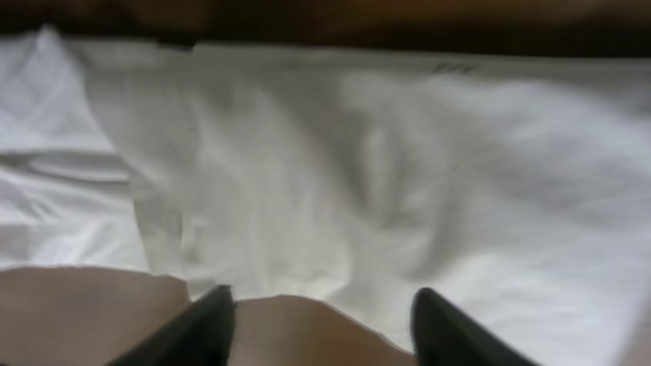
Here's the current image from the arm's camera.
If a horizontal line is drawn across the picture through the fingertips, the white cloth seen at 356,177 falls above it.
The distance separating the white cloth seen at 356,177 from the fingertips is 73 millimeters.
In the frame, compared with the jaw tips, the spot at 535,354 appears lower.
